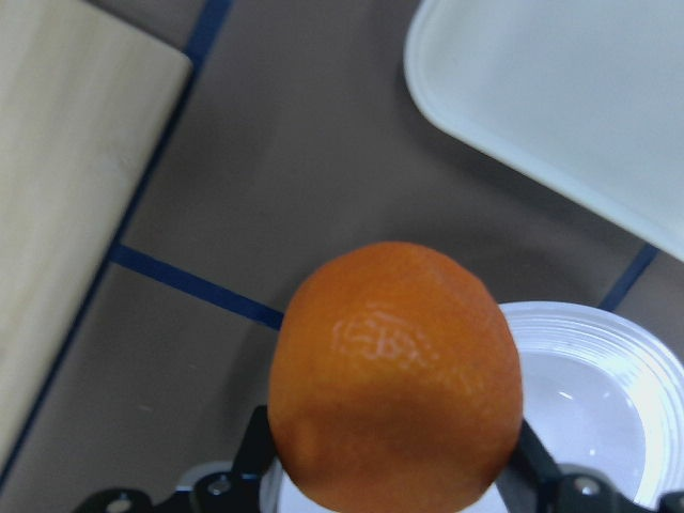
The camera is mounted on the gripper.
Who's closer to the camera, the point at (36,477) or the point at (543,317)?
The point at (543,317).

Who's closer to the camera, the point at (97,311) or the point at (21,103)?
The point at (21,103).

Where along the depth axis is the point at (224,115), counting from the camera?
20.7 centimetres.

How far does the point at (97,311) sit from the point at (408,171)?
15.8 centimetres.

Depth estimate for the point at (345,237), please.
22.9 centimetres.

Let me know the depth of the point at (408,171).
22.2 centimetres.

